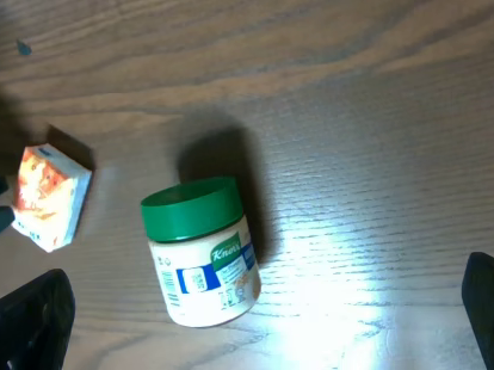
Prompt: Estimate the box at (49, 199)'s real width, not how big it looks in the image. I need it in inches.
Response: 2 inches.

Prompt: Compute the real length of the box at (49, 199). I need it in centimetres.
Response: 8 centimetres.

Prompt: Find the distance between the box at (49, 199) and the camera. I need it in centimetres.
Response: 30 centimetres.

